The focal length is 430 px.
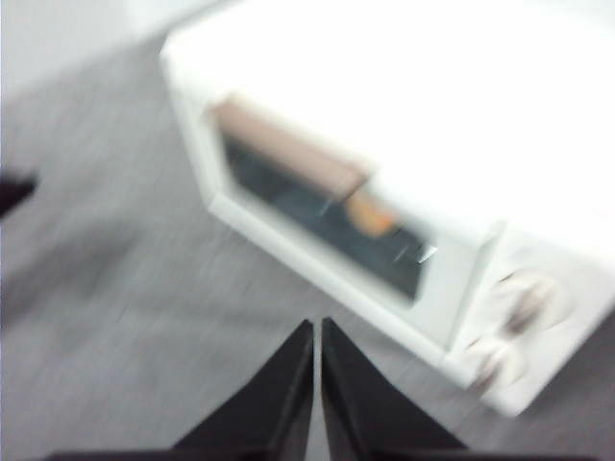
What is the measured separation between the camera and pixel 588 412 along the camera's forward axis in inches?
13.81

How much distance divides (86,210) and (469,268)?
1.522ft

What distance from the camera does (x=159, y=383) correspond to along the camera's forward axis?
383mm

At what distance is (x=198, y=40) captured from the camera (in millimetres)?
371

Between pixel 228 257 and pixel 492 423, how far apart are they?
0.295 m

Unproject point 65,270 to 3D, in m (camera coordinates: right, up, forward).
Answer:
(-0.270, -0.045, 0.473)

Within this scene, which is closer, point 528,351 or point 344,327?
point 528,351

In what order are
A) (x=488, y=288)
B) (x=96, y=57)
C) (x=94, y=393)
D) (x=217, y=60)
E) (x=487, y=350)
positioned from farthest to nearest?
1. (x=96, y=57)
2. (x=94, y=393)
3. (x=217, y=60)
4. (x=487, y=350)
5. (x=488, y=288)

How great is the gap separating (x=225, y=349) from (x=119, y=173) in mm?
310

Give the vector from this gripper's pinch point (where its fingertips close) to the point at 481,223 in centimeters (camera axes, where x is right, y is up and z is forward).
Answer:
(8.8, 3.3, 10.9)

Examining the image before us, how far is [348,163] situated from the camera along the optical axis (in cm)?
27.4

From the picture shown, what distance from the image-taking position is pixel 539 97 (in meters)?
0.289

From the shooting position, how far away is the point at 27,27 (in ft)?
2.227

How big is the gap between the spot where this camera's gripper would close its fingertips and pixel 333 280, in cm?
28.9

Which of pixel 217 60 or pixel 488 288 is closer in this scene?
pixel 488 288

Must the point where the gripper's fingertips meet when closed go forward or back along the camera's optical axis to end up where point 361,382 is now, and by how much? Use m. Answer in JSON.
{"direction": "back", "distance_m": 0.038}

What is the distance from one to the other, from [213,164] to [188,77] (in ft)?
0.346

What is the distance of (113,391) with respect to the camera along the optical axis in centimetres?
38.0

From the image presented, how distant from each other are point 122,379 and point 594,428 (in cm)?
39.5

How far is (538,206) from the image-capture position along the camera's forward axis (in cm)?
21.9

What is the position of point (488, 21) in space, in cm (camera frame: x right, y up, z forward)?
(14.8, 17.7, 37.1)

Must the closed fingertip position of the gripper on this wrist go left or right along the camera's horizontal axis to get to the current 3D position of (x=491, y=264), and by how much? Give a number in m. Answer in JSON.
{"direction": "right", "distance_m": 0.099}

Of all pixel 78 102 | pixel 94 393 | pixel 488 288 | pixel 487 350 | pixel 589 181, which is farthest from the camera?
pixel 78 102

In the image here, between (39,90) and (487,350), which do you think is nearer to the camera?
(487,350)

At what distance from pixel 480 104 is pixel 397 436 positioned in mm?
265

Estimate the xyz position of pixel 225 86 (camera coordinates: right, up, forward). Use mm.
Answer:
(-71, 113, 345)

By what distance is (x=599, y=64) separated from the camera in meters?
0.318
